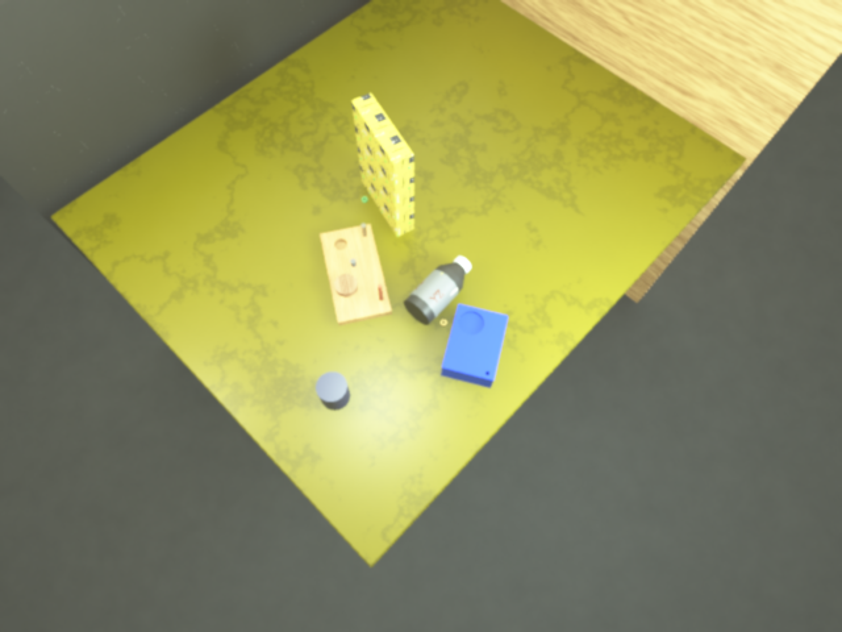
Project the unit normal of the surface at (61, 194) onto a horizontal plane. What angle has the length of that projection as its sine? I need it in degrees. 90°.
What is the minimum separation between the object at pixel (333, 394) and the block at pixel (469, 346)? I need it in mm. 149 millimetres.
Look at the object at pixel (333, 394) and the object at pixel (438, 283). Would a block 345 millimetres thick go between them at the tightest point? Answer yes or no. No.
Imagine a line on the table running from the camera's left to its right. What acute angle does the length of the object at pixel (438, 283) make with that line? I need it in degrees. 49°.
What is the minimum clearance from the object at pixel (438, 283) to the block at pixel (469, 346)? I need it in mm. 17 millimetres.
